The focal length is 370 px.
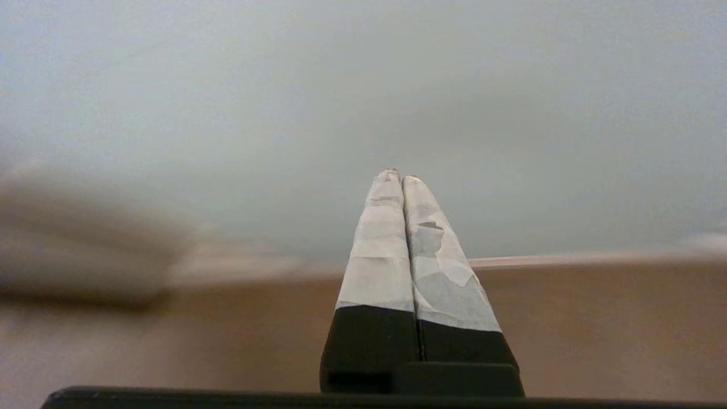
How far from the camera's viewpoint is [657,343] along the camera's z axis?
744 mm

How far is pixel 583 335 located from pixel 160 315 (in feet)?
3.72

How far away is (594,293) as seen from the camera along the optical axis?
80.0cm

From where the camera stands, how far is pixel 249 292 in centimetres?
104.0

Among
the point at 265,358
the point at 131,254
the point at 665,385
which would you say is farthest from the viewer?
the point at 265,358

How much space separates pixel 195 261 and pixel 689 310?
120.9 cm

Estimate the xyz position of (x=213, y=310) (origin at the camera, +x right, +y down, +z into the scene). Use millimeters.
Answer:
(-440, 303, 1054)

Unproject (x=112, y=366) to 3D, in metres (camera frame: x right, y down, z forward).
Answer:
(-0.761, 0.482, 1.089)

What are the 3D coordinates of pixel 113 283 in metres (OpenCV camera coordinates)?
(-0.641, 0.199, 0.922)

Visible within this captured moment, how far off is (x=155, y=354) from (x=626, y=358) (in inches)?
47.13

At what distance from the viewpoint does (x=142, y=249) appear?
89.2 cm

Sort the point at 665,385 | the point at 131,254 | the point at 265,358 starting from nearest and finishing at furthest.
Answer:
the point at 665,385, the point at 131,254, the point at 265,358

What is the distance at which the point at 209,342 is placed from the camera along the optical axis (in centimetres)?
102.2

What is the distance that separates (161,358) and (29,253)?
0.51 meters

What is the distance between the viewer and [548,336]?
0.80m

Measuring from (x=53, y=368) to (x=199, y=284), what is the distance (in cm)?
57.9

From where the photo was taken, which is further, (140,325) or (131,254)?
(140,325)

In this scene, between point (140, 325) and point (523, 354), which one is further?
point (140, 325)

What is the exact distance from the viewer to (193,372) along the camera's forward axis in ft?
3.29

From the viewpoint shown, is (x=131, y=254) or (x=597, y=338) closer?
(x=597, y=338)

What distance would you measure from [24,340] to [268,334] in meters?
0.94

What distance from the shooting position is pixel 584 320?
31.10 inches

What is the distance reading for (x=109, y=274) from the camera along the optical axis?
0.85 metres
